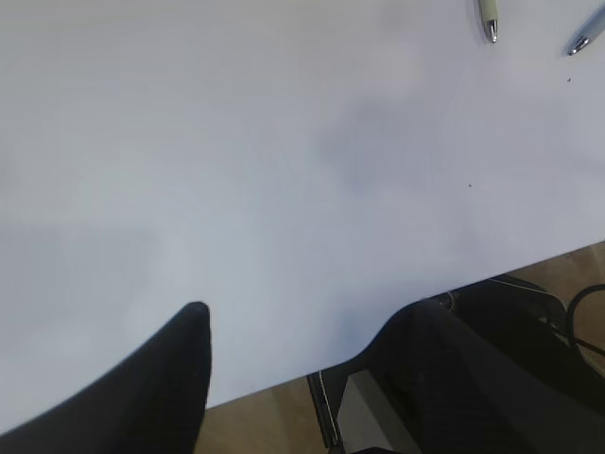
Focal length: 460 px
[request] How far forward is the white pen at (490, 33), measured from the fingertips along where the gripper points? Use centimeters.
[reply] Around 28.9 centimeters to go.
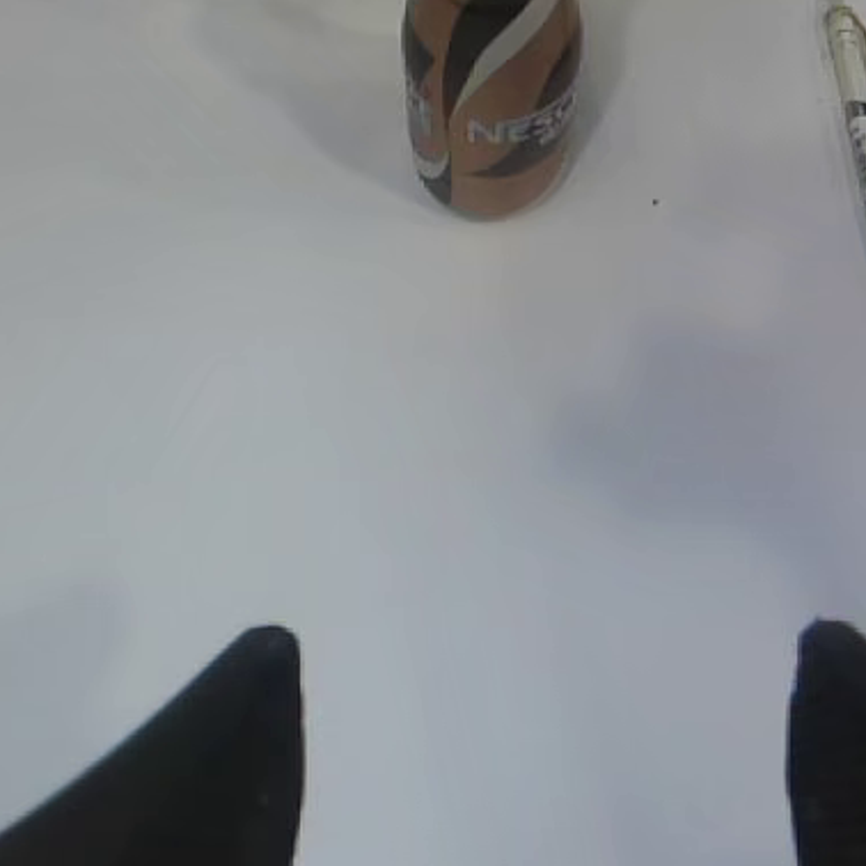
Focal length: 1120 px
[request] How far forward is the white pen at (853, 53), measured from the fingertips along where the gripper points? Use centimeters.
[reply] Around 35.7 centimeters to go.
